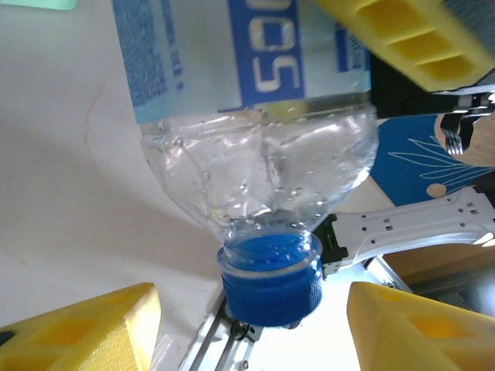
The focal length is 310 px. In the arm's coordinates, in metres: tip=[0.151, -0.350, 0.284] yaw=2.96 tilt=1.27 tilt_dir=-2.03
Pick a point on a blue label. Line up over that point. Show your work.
Blue label: at (265, 25)
Spot straight below the gripper: below the picture
Offset right in the picture: about -0.044 m
Offset up in the picture: about 0.028 m
Picture right, in the arm's axes = (cos(yaw), sin(yaw)) = (cos(2.96), sin(2.96)) = (-0.984, 0.181)
Picture up, in the arm's axes = (-sin(yaw), cos(yaw)) = (-0.181, -0.984)
Move = offset right * picture right + offset up * picture up = -0.044 * (-0.984, 0.181) + 0.028 * (-0.181, -0.984) = (0.038, -0.036) m
Goal = tip + move = (0.151, -0.350) + (0.038, -0.036) = (0.189, -0.386) m
Distance to move = sqrt(0.038^2 + (-0.036)^2) = 0.052 m
Lined up to begin with (within 0.02 m)? 0.052 >= 0.02, so no
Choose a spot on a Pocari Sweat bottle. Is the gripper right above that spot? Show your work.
Pocari Sweat bottle: at (248, 89)
Spot straight below the gripper: below the picture
Offset right in the picture: about -0.039 m
Offset up in the picture: about 0.021 m
Picture right, in the arm's axes = (cos(yaw), sin(yaw)) = (cos(2.96), sin(2.96)) = (-0.984, 0.181)
Picture up, in the arm's axes = (-sin(yaw), cos(yaw)) = (-0.181, -0.984)
Move = offset right * picture right + offset up * picture up = -0.039 * (-0.984, 0.181) + 0.021 * (-0.181, -0.984) = (0.035, -0.028) m
Goal = tip + move = (0.151, -0.350) + (0.035, -0.028) = (0.186, -0.378) m
Distance to move = sqrt(0.035^2 + (-0.028)^2) = 0.045 m
Lined up (within 0.02 m)? 0.045 >= 0.02, so no
